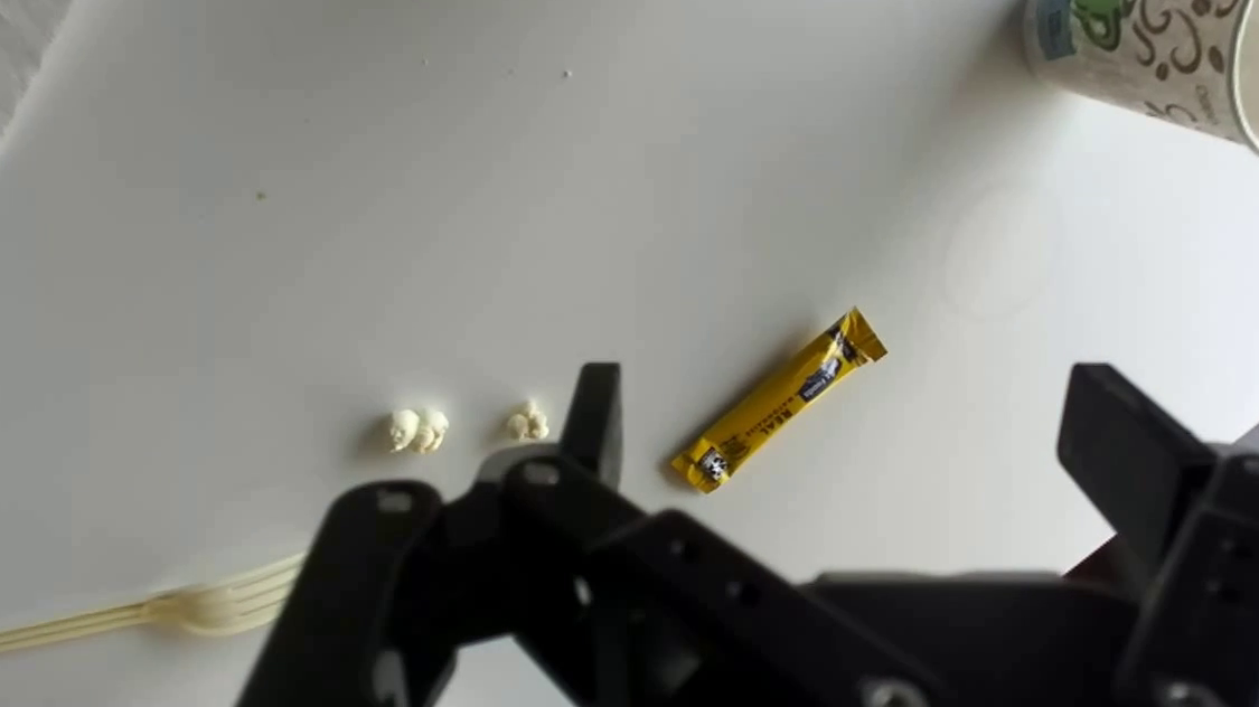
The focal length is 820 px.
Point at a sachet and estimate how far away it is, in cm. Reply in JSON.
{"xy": [779, 403], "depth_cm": 36.6}
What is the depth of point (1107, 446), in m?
0.14
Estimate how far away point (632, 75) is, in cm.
30.8
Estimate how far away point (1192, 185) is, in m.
0.43
